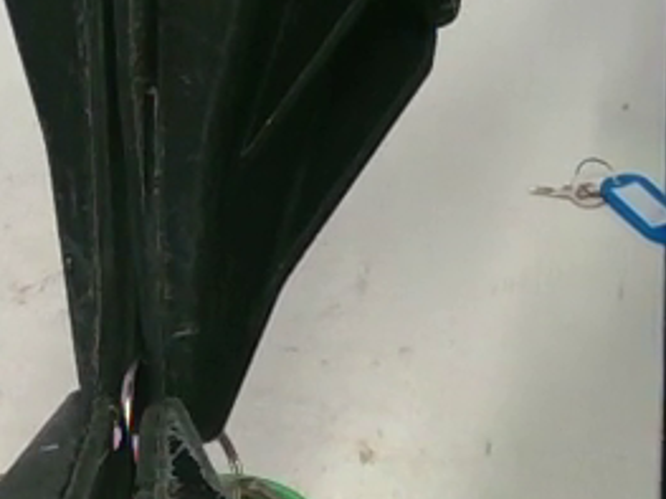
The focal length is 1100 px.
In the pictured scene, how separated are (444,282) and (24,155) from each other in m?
0.245

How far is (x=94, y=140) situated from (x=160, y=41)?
0.054 ft

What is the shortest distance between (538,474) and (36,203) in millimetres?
285

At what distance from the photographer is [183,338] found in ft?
0.477

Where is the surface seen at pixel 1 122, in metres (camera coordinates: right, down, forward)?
(-0.189, -0.072, 0.605)

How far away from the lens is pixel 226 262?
0.148 meters

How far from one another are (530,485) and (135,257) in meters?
0.265

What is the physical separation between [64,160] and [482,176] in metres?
0.389

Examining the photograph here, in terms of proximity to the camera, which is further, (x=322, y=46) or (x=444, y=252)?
(x=444, y=252)

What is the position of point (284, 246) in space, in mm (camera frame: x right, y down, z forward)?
(-8, 0, 164)

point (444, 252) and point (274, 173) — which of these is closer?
point (274, 173)

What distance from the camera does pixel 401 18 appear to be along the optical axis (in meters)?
0.179

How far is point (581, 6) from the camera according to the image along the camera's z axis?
63.9 centimetres

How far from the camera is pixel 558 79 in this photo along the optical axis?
58.2 centimetres

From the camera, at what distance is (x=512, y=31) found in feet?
2.055

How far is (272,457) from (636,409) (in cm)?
13.0

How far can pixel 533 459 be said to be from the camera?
393mm

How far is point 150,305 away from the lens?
148 mm

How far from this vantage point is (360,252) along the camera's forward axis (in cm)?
48.8

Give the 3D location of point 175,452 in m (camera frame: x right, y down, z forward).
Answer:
(-0.017, 0.022, 0.115)
